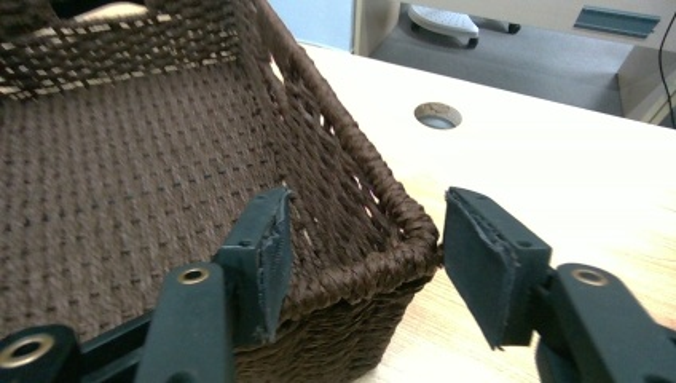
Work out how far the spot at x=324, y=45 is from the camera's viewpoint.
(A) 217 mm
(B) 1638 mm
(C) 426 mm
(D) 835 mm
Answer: B
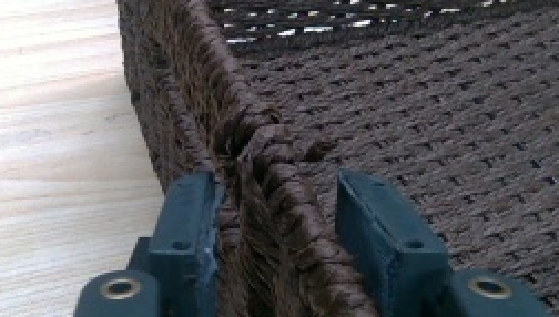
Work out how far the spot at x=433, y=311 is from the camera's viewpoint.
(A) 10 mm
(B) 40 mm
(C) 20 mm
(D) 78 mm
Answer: D
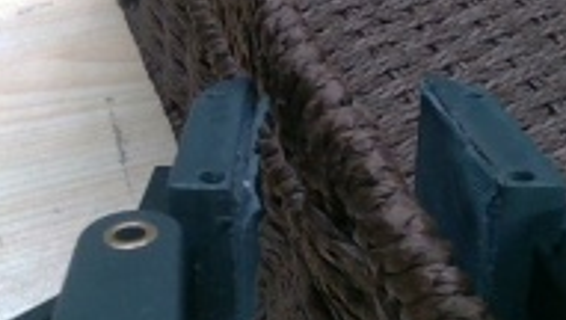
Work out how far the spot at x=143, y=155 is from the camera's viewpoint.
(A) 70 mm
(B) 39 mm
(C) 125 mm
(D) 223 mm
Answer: D
